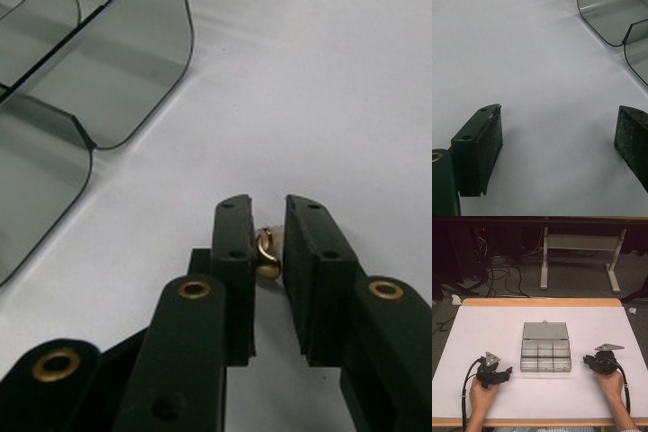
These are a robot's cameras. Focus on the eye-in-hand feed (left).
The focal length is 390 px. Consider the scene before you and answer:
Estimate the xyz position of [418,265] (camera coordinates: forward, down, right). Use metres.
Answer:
(0.105, 0.014, 0.056)

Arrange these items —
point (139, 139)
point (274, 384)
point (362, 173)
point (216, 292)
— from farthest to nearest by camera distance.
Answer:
point (139, 139)
point (362, 173)
point (274, 384)
point (216, 292)

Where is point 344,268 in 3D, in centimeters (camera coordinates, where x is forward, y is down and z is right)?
(7.0, 1.0, 2.3)

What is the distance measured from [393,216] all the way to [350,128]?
0.036 m

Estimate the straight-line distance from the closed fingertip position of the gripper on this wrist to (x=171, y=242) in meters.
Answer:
0.029

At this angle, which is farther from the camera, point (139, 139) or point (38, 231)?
point (139, 139)

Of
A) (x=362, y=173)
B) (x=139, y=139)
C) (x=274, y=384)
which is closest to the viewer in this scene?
(x=274, y=384)

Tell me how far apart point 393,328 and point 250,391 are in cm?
5.1

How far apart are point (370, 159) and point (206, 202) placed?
0.055 m

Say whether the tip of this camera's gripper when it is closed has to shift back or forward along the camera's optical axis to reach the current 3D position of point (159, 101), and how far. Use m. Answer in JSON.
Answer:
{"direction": "forward", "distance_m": 0.034}

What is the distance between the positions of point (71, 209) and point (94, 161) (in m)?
0.020

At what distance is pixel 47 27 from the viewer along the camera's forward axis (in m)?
0.163

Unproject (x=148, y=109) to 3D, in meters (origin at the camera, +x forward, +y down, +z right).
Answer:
(0.142, -0.039, -0.024)

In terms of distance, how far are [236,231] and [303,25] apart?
0.382 ft

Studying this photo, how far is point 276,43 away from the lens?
0.157 meters

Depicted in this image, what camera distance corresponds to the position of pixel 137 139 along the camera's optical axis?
0.469 feet

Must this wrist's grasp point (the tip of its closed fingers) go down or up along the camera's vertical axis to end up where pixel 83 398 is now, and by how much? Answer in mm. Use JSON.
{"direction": "down", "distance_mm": 18}

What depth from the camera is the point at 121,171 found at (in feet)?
0.449

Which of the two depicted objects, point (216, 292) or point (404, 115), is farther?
point (404, 115)

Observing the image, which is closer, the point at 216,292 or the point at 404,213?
the point at 216,292

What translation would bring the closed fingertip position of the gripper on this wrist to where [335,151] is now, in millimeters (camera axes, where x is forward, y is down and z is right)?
(16, -28, 25)

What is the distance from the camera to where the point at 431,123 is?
12.7 cm

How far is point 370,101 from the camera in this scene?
0.135 m

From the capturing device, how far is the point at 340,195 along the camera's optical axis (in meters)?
0.119

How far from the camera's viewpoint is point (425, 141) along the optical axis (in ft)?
0.406

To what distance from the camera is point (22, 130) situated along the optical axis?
0.335 ft

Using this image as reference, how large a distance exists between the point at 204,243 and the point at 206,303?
5.2 cm
